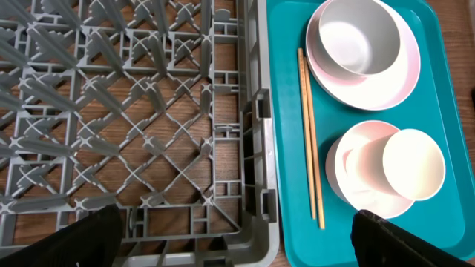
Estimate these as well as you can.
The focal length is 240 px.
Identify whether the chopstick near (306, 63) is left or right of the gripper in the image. Easy: right.
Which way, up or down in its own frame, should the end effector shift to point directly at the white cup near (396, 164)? Go down.
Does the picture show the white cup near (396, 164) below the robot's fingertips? No.
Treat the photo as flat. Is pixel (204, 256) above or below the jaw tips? Pixel (204, 256) appears below the jaw tips in the photo.
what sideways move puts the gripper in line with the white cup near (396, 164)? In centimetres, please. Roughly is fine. Approximately 17 cm to the right.
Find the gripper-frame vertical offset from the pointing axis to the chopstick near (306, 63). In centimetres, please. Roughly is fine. Approximately 1 cm up.
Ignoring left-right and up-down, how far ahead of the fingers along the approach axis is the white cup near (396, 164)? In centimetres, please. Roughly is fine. Still 14 cm.
